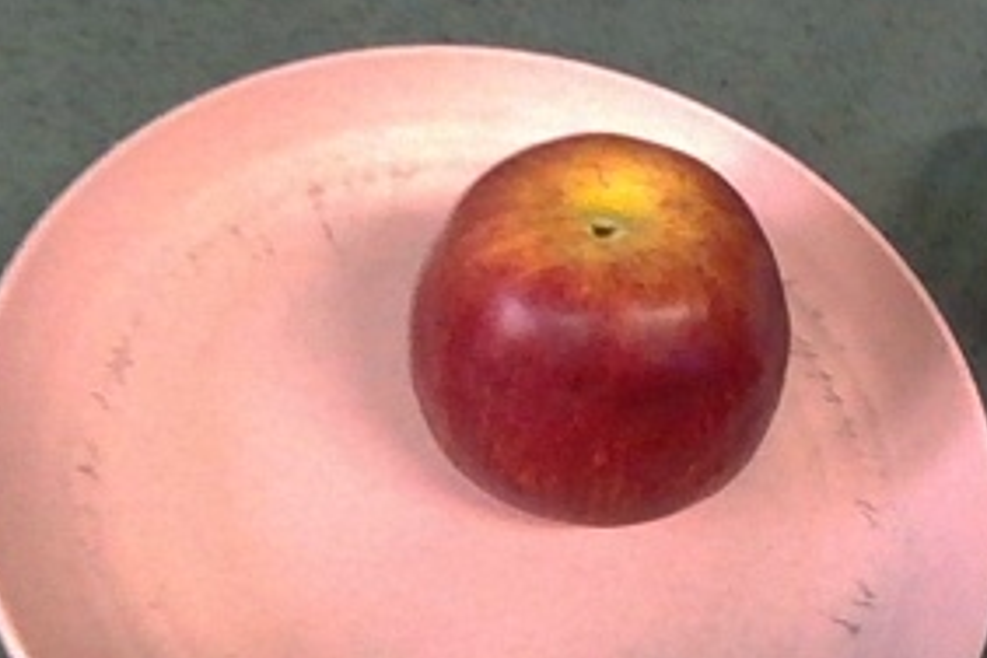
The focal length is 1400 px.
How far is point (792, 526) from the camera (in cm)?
32.5
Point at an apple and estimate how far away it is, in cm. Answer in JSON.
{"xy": [600, 313], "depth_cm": 26.3}
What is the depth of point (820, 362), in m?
0.35
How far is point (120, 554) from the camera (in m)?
0.29
